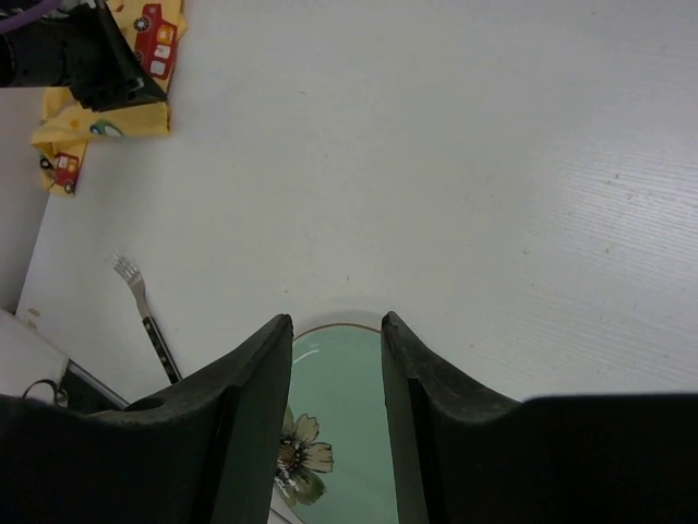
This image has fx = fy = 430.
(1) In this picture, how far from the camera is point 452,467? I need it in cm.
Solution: That's 5.2cm.
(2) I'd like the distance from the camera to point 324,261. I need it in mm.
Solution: It's 435mm away.
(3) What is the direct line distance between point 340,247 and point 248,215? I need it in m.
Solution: It comes to 0.124m.
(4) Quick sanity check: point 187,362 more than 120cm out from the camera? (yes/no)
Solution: No
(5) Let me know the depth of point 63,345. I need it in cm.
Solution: 60.6cm, roughly.
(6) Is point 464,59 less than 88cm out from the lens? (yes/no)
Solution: Yes
